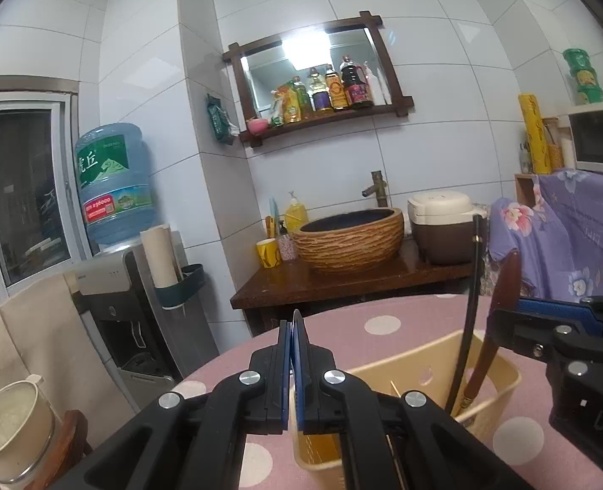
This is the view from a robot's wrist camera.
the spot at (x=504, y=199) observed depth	26 inches
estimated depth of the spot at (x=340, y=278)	30 inches
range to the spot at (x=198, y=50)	31 inches
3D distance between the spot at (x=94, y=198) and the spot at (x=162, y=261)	12 inches
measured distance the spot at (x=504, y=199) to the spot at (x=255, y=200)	40 inches
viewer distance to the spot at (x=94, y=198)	23 inches
